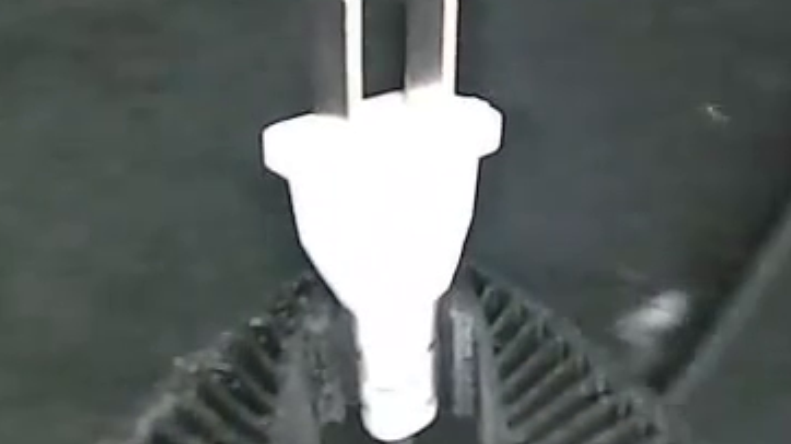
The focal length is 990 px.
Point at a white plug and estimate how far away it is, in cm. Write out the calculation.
Location: (383, 180)
Endpoints: (298, 238), (480, 175)
Span in pixels = sqrt((480 - 298)^2 + (238 - 175)^2) = 193 px
Real span ≈ 2.1 cm
Distance = focal length * real span / span in pixels = 990 * 2.1 / 193 = 10.8 cm
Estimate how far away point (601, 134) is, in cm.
12.2
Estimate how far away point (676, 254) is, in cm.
13.1
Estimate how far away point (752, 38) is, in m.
0.124
